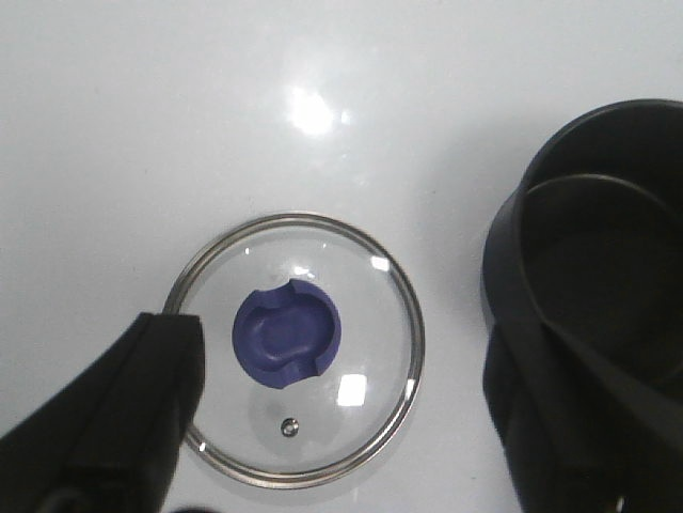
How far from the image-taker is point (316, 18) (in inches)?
15.95

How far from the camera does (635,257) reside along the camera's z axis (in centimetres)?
35.6

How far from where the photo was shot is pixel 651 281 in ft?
1.149

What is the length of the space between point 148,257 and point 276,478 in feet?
0.541

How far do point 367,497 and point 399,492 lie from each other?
0.065 ft

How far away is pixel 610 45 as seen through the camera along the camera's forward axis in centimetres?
39.6

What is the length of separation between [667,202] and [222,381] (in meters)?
0.316

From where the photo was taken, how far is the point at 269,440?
0.327 m

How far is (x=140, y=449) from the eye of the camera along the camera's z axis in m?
0.072

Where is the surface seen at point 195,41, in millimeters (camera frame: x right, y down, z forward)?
(-111, -145, 399)

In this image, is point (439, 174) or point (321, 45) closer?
point (439, 174)

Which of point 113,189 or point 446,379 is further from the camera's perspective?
point 113,189

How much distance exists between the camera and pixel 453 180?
37.3cm

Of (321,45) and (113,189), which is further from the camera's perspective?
(321,45)

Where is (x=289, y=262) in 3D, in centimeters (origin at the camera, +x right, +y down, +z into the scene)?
(-3.6, 2.0, 35.7)

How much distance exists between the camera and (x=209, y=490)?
0.318 meters

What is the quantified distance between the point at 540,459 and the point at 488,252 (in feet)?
0.900

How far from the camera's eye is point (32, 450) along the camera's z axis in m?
0.070

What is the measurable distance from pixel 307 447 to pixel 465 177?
209mm

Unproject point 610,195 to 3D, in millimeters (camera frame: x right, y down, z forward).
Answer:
(185, -26, 364)

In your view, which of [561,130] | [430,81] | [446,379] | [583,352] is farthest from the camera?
[430,81]

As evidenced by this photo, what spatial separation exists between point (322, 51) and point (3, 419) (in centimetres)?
32.8

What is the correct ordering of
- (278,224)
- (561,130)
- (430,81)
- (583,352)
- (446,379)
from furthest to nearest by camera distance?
1. (430,81)
2. (278,224)
3. (446,379)
4. (561,130)
5. (583,352)
